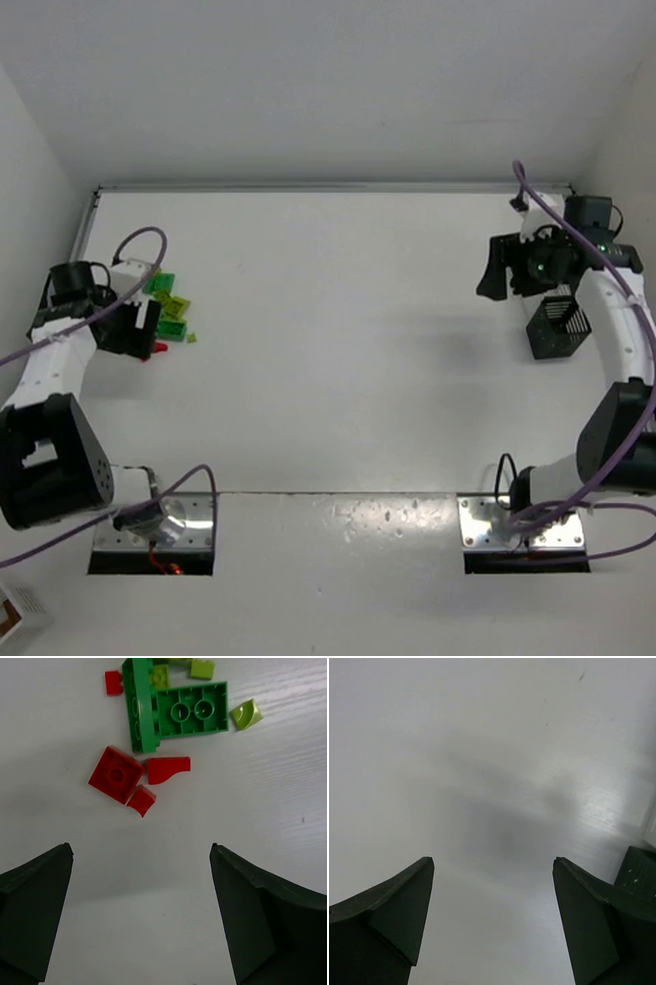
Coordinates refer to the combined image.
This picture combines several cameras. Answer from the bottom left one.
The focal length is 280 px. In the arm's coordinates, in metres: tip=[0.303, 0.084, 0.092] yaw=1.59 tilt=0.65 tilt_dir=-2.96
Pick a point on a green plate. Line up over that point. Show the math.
Green plate: at (191, 710)
Spot straight below the gripper: (155, 816)
Gap right in the image ≈ 0.027 m
Gap up in the image ≈ 0.081 m
Image right, in the arm's axes = (cos(yaw), sin(yaw)) = (cos(1.59), sin(1.59)) = (-0.019, 1.000)
Image up, in the arm's axes = (-sin(yaw), cos(yaw)) = (-1.000, -0.019)
Move = gap right * image right + gap up * image up = 0.027 * (-0.019, 1.000) + 0.081 * (-1.000, -0.019) = (-0.082, 0.025) m
Target = tip + move = (0.303, 0.084) + (-0.082, 0.025) = (0.221, 0.109) m
Length of the move = sqrt((-0.082)^2 + 0.025^2) = 0.086 m
Lined up before the move (within 0.02 m)? 0.086 >= 0.02, so no
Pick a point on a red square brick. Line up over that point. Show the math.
Red square brick: at (115, 775)
Spot straight below the gripper: (155, 816)
Gap right in the image ≈ -0.030 m
Gap up in the image ≈ 0.036 m
Image right, in the arm's axes = (cos(yaw), sin(yaw)) = (cos(1.59), sin(1.59)) = (-0.019, 1.000)
Image up, in the arm's axes = (-sin(yaw), cos(yaw)) = (-1.000, -0.019)
Move = gap right * image right + gap up * image up = -0.030 * (-0.019, 1.000) + 0.036 * (-1.000, -0.019) = (-0.035, -0.031) m
Target = tip + move = (0.303, 0.084) + (-0.035, -0.031) = (0.268, 0.053) m
Length of the move = sqrt((-0.035)^2 + (-0.031)^2) = 0.047 m
Lined up before the move (within 0.02 m)? 0.047 >= 0.02, so no
